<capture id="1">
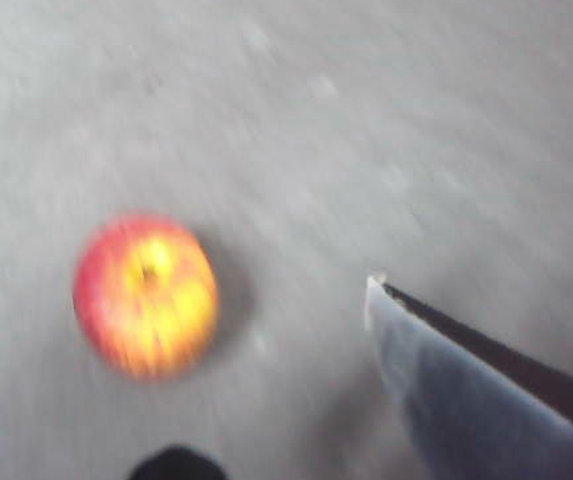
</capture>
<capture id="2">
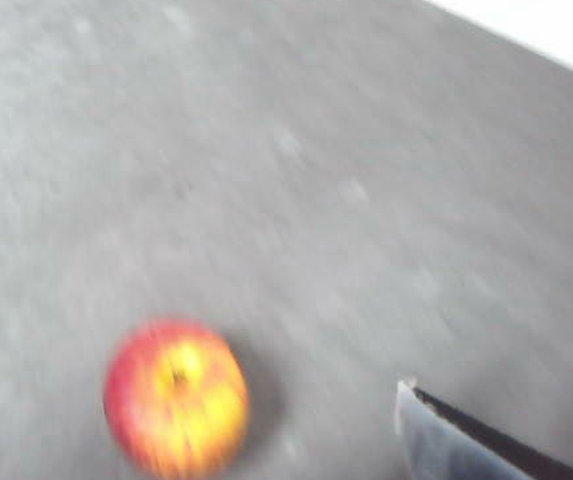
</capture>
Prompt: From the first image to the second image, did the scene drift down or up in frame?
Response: down

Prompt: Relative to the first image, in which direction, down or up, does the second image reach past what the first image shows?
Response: up

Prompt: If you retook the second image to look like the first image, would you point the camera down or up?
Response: down

